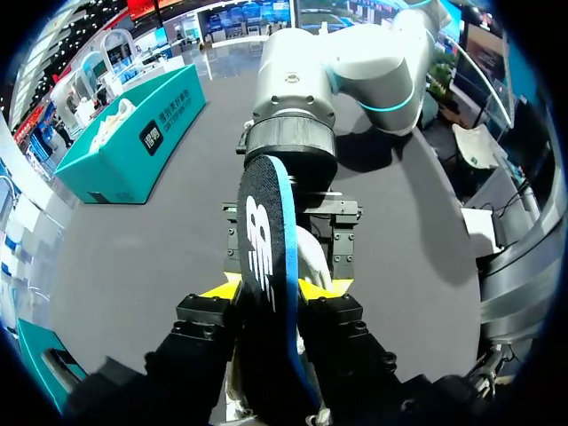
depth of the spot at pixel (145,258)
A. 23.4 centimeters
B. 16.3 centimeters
A.
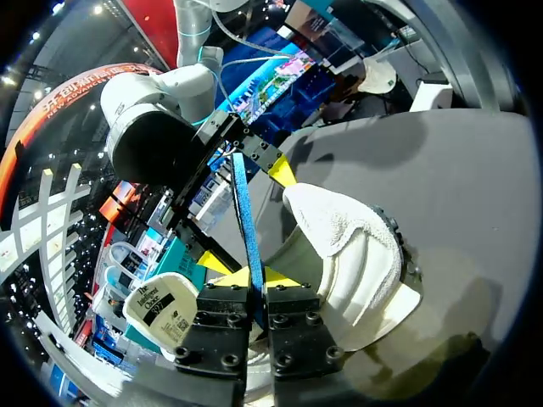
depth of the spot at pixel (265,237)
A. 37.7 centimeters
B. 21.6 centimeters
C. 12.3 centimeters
A.
